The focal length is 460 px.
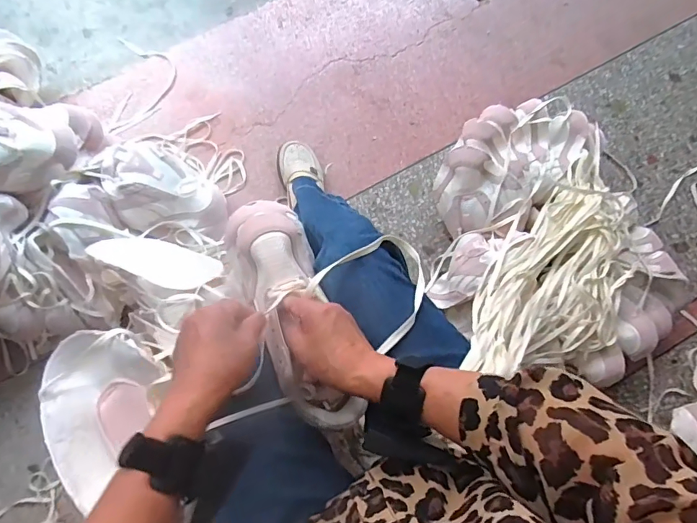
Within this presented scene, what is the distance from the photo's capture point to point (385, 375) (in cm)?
38.9

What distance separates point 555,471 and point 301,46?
1.122 metres

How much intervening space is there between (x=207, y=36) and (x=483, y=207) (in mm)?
798

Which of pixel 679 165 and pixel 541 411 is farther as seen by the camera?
pixel 679 165

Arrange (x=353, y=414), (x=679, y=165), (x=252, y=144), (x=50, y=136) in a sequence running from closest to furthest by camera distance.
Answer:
(x=353, y=414)
(x=50, y=136)
(x=252, y=144)
(x=679, y=165)

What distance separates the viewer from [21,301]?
0.834 m

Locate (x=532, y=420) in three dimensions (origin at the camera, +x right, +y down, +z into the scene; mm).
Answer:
(129, 111, 322)

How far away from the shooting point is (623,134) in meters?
1.179

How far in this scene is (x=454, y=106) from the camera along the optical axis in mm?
1117

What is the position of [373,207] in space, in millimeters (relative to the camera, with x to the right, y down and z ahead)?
(56, -121, 1025)

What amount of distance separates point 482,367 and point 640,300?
57.3 cm

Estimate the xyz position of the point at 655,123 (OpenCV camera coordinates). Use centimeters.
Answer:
(80.2, -36.0, 120.0)

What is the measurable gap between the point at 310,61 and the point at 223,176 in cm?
38.0

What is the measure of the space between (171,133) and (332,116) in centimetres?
37.3

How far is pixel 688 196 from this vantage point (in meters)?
1.138

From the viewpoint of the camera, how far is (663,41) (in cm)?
133.8

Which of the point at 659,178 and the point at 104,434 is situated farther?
the point at 659,178

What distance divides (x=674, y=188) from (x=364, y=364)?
1116 millimetres

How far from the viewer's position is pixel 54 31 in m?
1.206

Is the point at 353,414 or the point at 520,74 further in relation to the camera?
the point at 520,74

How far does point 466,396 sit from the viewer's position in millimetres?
353

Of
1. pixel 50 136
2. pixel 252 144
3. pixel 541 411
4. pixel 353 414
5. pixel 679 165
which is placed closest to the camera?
pixel 541 411

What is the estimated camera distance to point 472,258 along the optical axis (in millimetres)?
853
